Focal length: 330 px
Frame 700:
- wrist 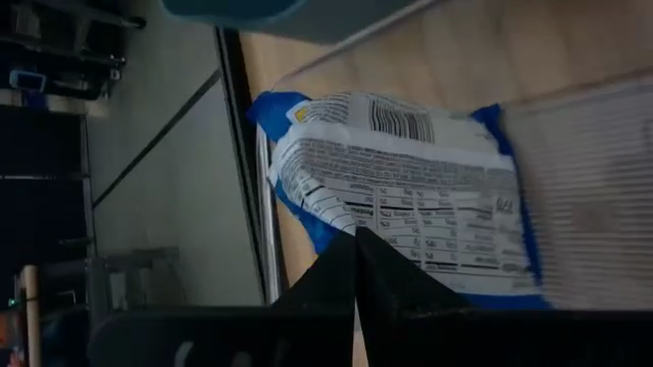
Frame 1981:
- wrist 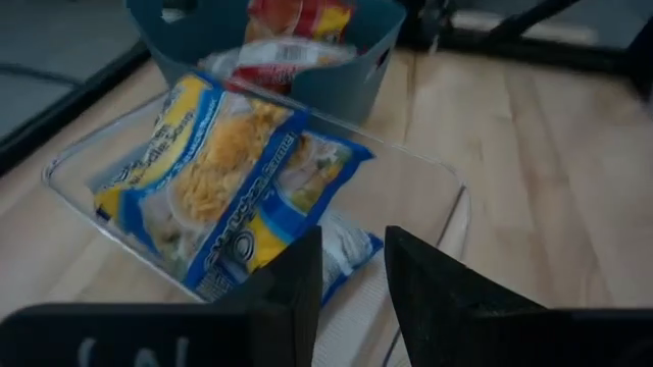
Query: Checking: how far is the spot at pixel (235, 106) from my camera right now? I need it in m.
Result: 0.23 metres
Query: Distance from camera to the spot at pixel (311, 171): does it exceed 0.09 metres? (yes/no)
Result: yes
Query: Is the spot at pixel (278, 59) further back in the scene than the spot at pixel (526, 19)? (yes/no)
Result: no
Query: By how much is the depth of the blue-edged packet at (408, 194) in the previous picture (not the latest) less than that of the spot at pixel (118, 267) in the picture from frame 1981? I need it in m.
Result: 0.13 metres
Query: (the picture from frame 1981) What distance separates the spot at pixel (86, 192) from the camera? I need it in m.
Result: 0.31 metres
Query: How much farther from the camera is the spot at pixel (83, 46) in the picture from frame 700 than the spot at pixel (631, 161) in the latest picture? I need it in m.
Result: 2.07 metres
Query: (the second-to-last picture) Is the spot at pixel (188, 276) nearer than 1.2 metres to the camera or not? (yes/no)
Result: no
